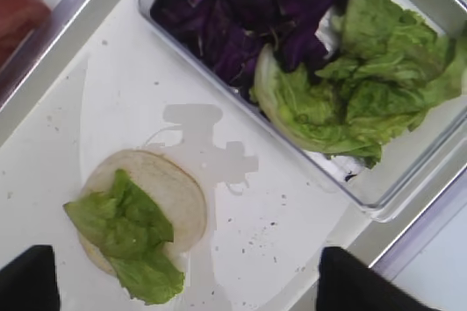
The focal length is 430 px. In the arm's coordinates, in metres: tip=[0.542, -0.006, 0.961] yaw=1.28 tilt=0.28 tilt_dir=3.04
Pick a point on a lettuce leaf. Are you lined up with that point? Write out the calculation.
Lettuce leaf: at (125, 240)
Going straight down, the gripper lands at: (199, 182)
Error right in the image ≈ -0.048 m
Error up in the image ≈ -0.035 m
Image right, in the arm's axes = (cos(yaw), sin(yaw)) = (cos(1.28), sin(1.28)) = (0.287, 0.958)
Image up, in the arm's axes = (-sin(yaw), cos(yaw)) = (-0.958, 0.287)
Move = error right × image right + error up × image up = -0.048 × (0.287, 0.958) + (-0.035) × (-0.958, 0.287) = (0.020, -0.056) m
Target = tip + move = (0.542, -0.006) + (0.020, -0.056) = (0.562, -0.062) m
Distance to move = √(0.020² + (-0.056)²) = 0.059 m
Lined up (within 0.02 m)? 0.059 ≥ 0.02, so no
